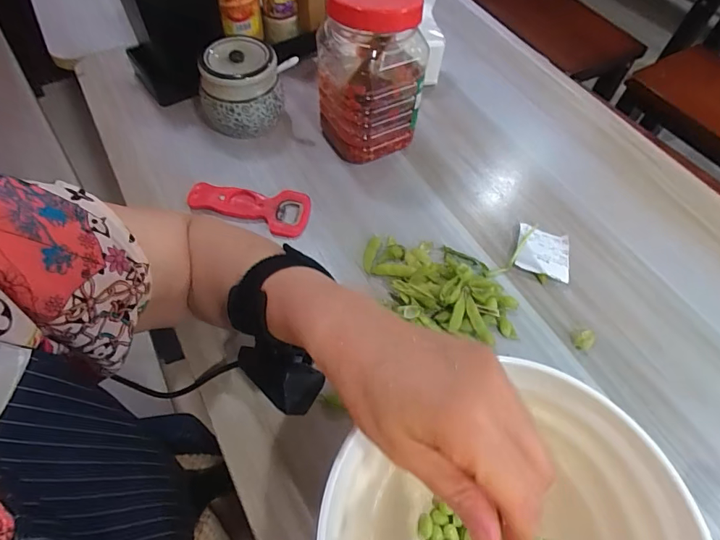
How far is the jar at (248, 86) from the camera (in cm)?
50.5
